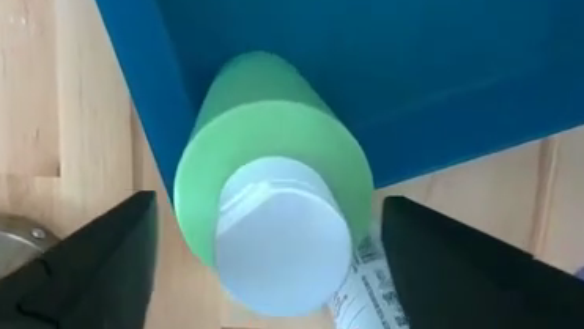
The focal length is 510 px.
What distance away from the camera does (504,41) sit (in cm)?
25.8

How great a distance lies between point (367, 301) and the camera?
0.207m

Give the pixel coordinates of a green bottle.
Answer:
(268, 155)

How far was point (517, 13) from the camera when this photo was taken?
25.5cm

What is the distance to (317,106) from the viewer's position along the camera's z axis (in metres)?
0.128

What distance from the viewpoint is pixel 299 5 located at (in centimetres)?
24.4

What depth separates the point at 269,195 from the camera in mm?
97

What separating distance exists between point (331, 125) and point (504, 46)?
17.3 cm

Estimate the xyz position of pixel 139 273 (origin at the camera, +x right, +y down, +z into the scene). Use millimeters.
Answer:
(-28, 20, 90)

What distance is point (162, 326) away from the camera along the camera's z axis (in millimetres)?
288

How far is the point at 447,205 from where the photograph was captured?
282 mm

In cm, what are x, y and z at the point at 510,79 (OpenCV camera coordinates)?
(10.5, -4.2, 26.0)

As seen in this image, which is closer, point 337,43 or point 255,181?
point 255,181

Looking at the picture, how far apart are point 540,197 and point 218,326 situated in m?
0.186

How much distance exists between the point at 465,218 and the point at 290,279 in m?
0.206

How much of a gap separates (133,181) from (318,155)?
16.8 cm

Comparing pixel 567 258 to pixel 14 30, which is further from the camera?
pixel 567 258

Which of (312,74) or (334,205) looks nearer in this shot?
(334,205)
